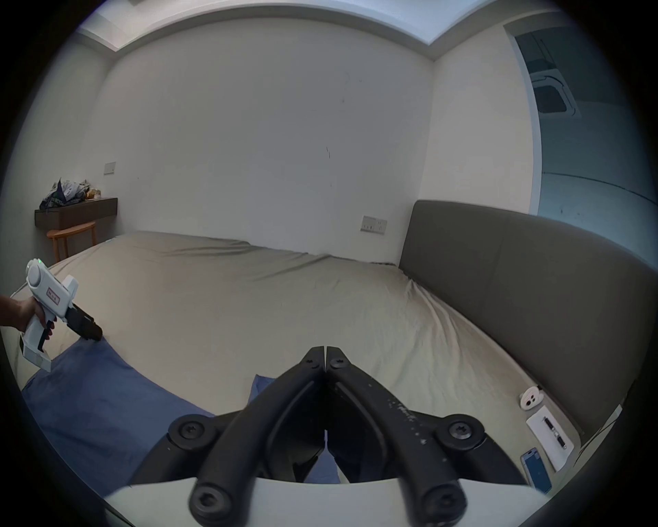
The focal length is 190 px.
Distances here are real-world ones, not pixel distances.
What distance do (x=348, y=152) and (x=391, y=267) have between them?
2.711 ft

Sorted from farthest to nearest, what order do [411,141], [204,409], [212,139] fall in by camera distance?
[411,141], [212,139], [204,409]

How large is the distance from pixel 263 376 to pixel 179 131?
4.891 feet

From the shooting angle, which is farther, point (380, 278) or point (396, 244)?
point (396, 244)

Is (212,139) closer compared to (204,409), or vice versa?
(204,409)

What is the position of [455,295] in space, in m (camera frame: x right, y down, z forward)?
(0.595, 0.148, 0.787)

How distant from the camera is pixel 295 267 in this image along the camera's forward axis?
945mm

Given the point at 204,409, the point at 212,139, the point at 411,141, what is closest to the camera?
the point at 204,409

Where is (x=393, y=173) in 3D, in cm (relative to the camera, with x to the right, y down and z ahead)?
(43.1, -60.8, 117.5)

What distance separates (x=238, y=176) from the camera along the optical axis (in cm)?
103.0

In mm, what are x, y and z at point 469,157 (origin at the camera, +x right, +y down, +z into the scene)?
(771, -586, 778)

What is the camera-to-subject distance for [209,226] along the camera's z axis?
1.090 metres

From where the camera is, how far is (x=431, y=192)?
110.7 cm

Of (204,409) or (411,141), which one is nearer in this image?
(204,409)

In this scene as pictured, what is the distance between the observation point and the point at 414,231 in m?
1.190

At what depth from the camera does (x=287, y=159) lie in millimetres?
1050

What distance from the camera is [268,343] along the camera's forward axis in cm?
42.2

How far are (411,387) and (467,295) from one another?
57.3 cm

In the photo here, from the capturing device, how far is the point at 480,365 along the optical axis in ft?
1.385

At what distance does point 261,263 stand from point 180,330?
56.2 centimetres

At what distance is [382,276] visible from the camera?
108.3 cm

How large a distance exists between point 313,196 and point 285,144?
37.4 centimetres

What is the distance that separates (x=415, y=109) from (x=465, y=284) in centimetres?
125.5
